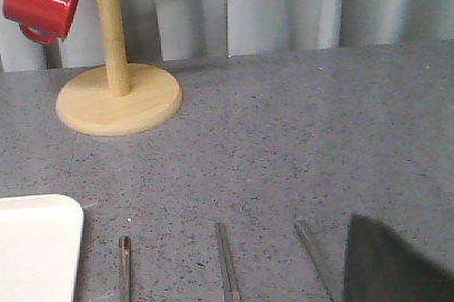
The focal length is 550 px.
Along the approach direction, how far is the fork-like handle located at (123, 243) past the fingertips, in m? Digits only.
0.293
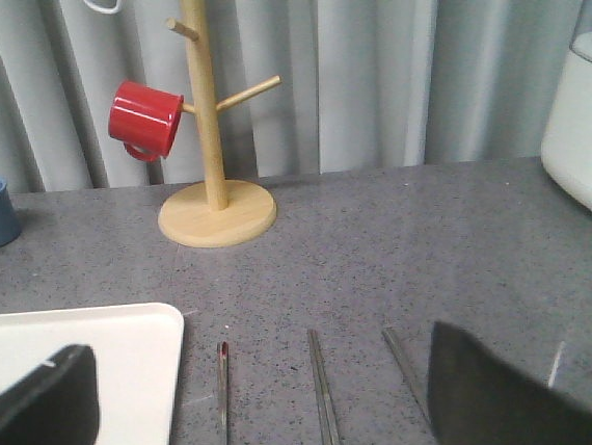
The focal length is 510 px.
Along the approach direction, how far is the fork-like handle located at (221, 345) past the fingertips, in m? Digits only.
0.295
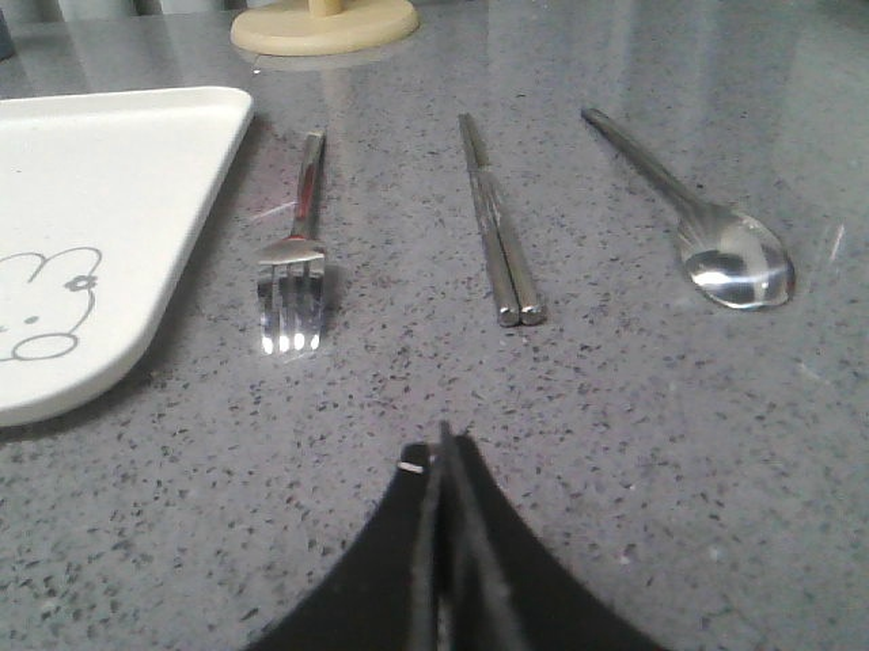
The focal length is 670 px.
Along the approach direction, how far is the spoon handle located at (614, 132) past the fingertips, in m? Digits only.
0.247
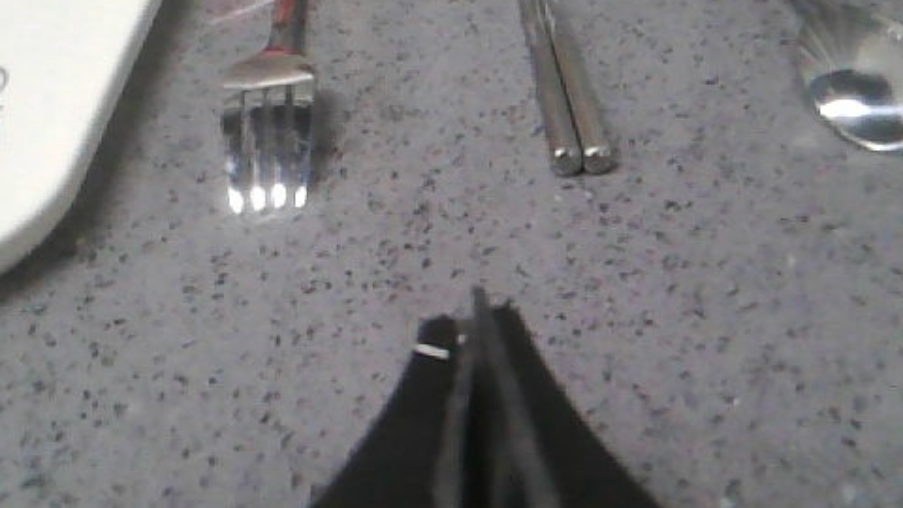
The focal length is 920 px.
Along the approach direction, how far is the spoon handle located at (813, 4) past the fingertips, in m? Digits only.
0.176
